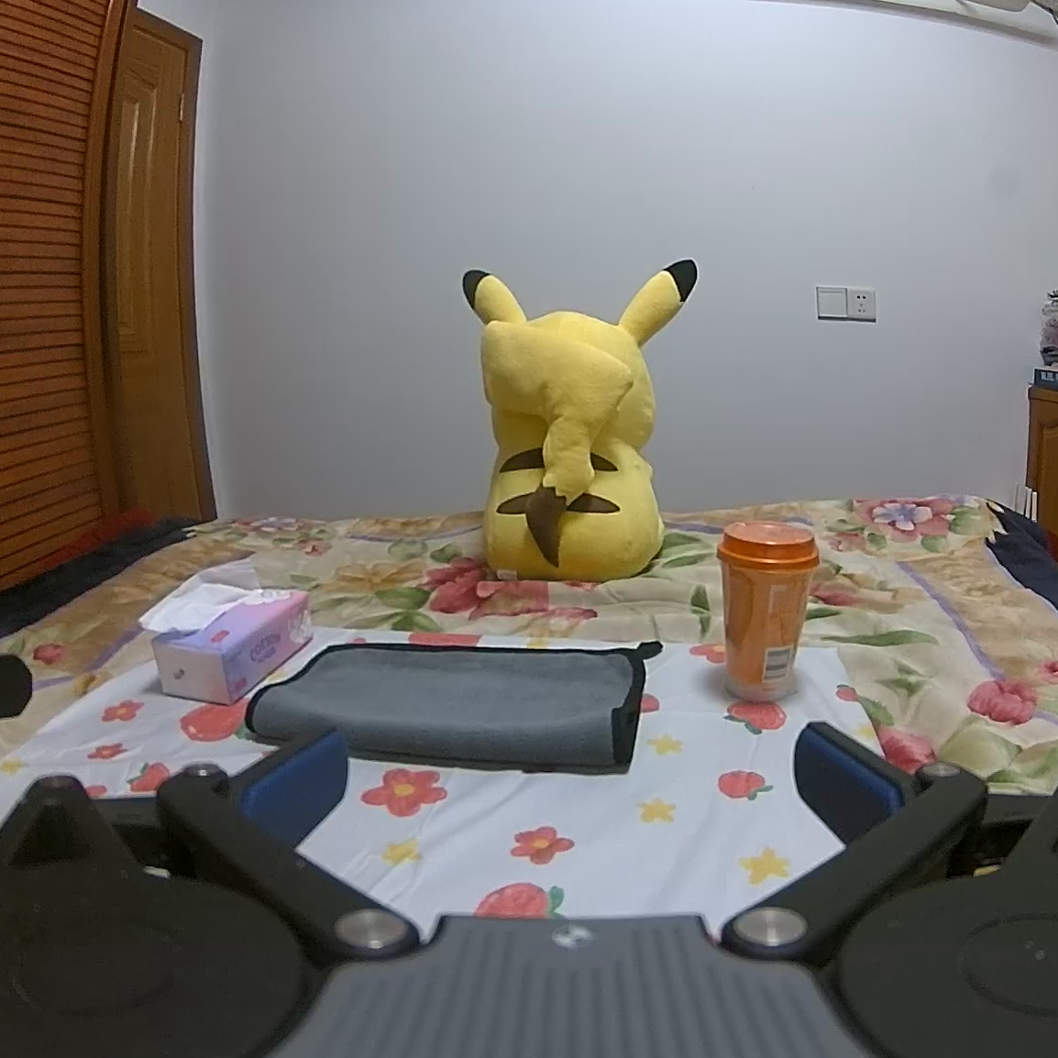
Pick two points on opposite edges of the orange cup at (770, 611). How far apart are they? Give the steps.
Real size ≈ 6.5 cm
Endpoints: (724, 611), (806, 611)
Apparent size = 806 - 724 = 82 px
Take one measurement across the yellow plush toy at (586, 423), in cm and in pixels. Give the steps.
Real size ≈ 35.6 cm
Endpoints: (581, 313), (595, 581)
Apparent size = √((595 - 581)² + (581 - 313)²) = 268 px
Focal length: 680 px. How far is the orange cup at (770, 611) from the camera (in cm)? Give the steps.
Distance from the camera = focal length × real size / apparent size = 680 × 6.5 / 82 = 53.9 cm
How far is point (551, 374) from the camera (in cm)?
80.2
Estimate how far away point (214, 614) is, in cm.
57.4
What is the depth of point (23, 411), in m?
0.761
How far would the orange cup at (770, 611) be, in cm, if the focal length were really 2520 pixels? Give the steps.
Distance from the camera = focal length × real size / apparent size = 2520 × 6.5 / 82 = 199.8 cm
